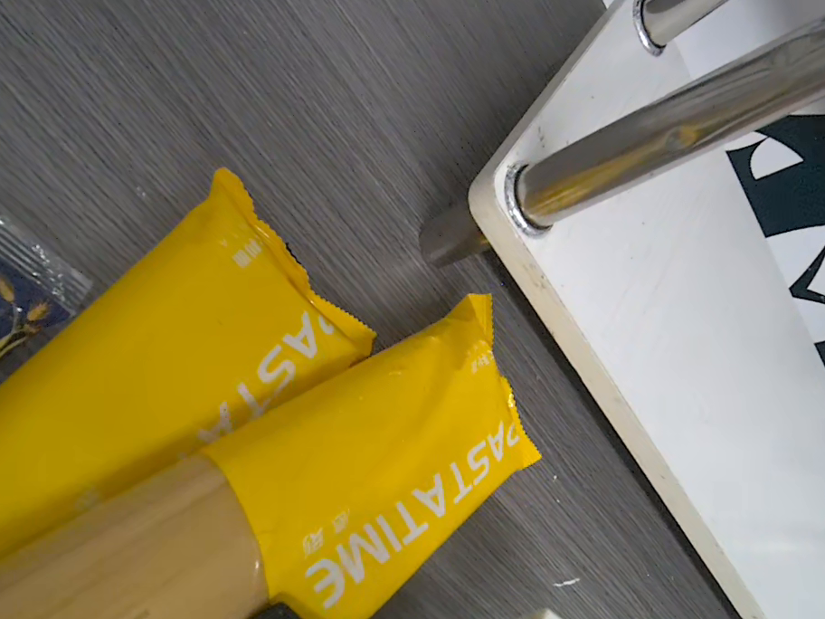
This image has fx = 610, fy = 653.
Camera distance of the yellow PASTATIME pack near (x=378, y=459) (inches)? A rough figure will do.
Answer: The depth is 9 in.
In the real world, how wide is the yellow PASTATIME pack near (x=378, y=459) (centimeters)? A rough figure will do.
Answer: I'd estimate 8 cm.
